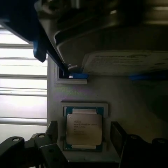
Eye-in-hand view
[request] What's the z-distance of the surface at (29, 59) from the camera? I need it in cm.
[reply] 17.5 cm
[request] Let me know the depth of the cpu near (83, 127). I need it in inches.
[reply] 6.4 in
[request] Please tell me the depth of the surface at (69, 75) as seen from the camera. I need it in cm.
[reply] 15.6 cm
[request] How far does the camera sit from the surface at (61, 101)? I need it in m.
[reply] 0.174 m
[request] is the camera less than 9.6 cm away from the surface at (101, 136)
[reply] no
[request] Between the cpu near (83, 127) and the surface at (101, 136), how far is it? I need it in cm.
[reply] 2.4 cm
